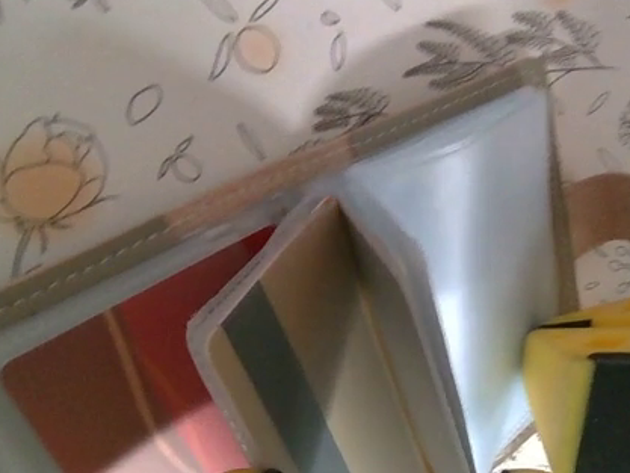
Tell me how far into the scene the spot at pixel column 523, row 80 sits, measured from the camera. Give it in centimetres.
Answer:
approx. 15.7 cm
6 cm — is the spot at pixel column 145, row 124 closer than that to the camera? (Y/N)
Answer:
N
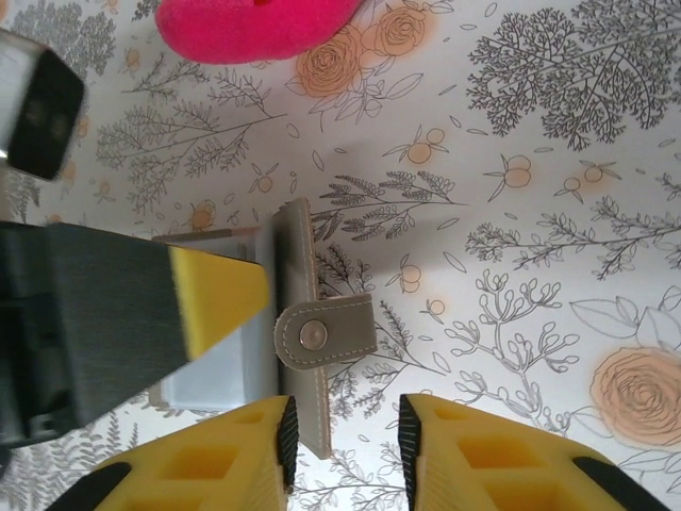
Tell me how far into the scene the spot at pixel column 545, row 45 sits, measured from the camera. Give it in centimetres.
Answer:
approx. 18.8 cm
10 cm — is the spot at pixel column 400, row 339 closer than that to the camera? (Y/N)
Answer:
N
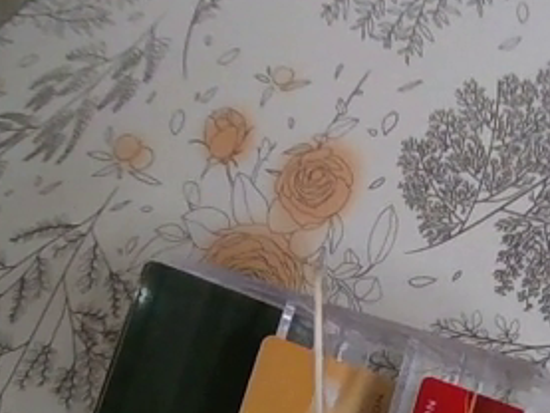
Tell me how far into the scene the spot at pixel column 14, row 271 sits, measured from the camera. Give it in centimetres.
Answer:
approx. 29.1 cm
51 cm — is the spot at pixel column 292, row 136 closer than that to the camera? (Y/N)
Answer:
Y
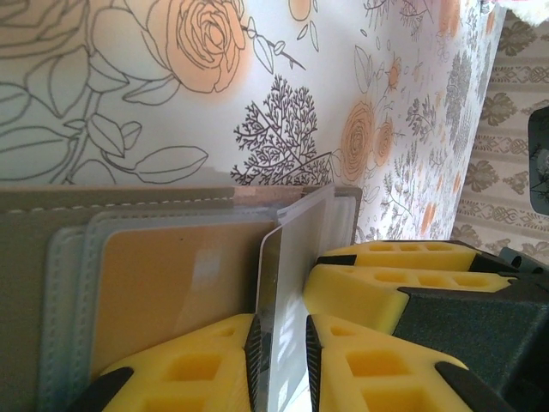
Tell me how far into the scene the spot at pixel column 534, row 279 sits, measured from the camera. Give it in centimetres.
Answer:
approx. 10.1 cm
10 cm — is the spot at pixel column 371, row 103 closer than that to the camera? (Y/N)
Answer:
N
